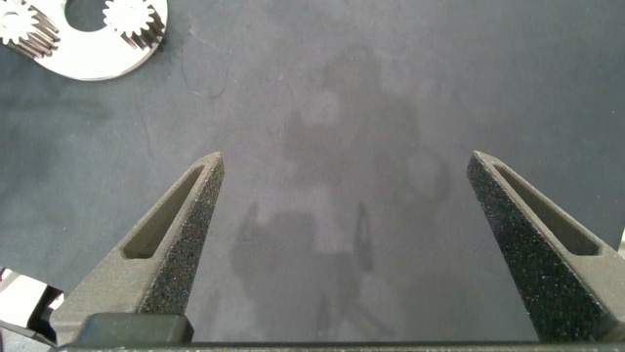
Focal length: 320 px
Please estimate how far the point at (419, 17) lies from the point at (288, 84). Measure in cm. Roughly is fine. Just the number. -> 16
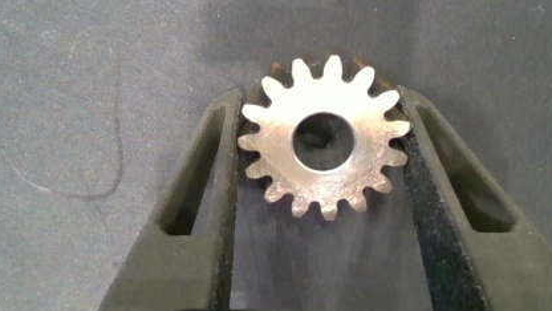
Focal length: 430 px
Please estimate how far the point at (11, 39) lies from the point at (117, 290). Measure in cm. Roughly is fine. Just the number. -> 10
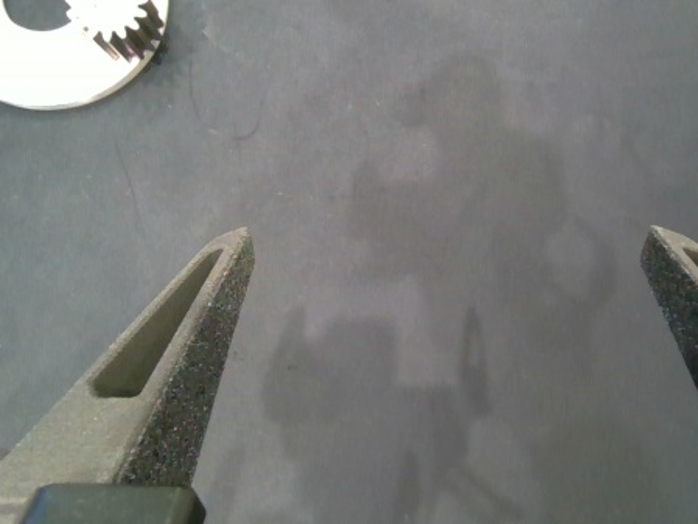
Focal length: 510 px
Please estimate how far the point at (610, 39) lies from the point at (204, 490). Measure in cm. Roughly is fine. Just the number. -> 38
